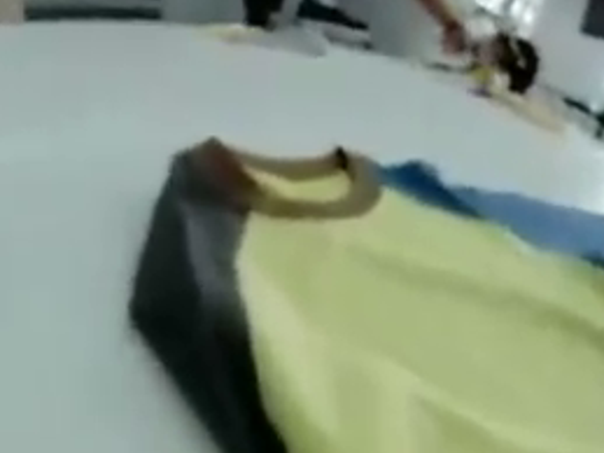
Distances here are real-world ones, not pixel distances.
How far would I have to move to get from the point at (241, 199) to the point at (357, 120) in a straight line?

about 30.9 centimetres

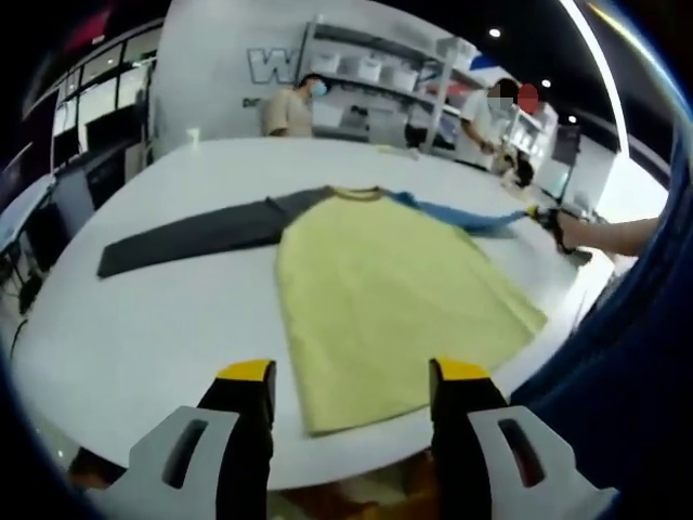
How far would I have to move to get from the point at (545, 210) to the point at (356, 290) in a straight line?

about 52.5 centimetres

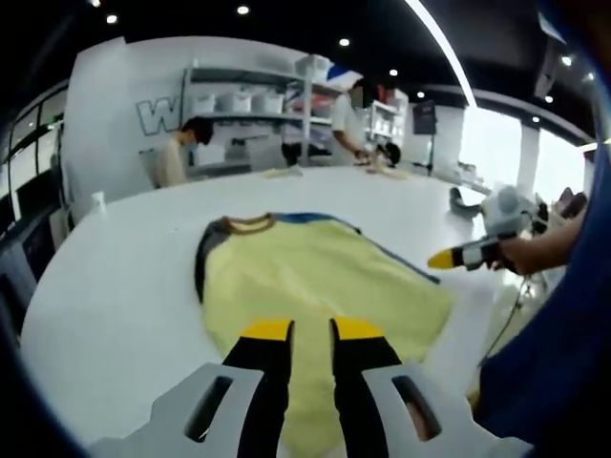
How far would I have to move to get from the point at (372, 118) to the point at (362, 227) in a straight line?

about 351.3 centimetres

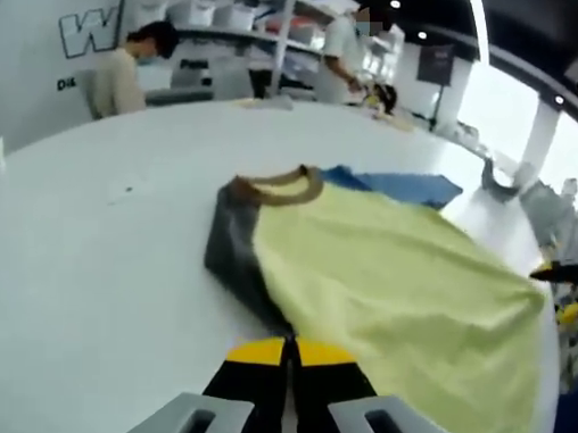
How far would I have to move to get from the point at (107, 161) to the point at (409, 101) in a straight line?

about 545.1 centimetres

